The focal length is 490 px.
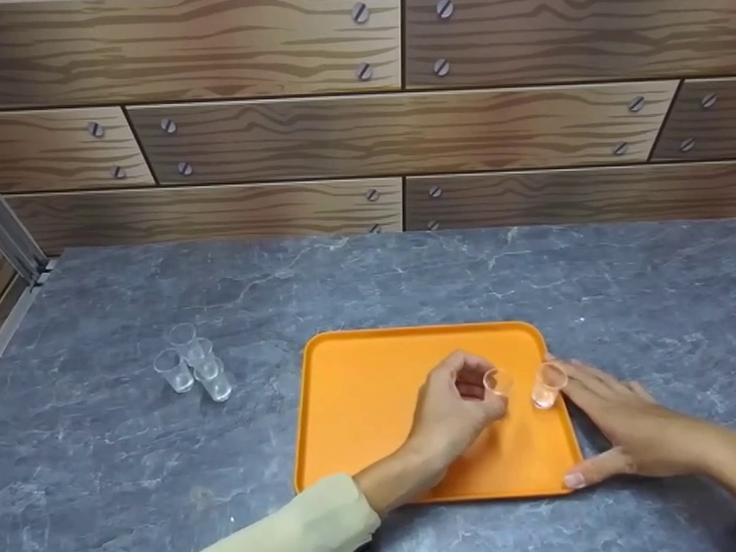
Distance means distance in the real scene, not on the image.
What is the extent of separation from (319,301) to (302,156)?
0.670 ft

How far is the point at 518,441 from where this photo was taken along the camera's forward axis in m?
0.530

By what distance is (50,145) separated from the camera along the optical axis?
0.666m

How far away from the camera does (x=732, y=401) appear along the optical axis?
55.0cm

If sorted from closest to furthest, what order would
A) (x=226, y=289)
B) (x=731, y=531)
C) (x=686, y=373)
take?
(x=731, y=531) < (x=686, y=373) < (x=226, y=289)

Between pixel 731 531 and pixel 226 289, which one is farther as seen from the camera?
pixel 226 289

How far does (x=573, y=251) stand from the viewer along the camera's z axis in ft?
2.383

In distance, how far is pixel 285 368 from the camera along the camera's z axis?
61.7 cm

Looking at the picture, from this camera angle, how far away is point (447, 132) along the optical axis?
25.66 inches

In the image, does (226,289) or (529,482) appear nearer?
(529,482)

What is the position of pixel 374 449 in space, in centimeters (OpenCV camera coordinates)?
(0.7, 19.3, 53.9)

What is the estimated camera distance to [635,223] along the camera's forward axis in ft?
2.501

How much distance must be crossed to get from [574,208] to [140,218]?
0.670 metres

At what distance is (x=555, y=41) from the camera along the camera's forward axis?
1.851 feet

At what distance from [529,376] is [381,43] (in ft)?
1.413

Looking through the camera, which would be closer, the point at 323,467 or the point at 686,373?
the point at 323,467

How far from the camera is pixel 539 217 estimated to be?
2.484 ft

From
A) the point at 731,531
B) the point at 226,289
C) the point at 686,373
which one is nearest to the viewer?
the point at 731,531

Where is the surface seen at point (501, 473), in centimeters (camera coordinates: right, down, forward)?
(14.1, 20.9, 50.7)

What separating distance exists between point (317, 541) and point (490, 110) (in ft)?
1.739

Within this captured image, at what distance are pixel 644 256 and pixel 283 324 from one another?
0.539 metres

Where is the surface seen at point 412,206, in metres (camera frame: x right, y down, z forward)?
(0.068, -0.107, 0.741)

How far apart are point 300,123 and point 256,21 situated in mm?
131
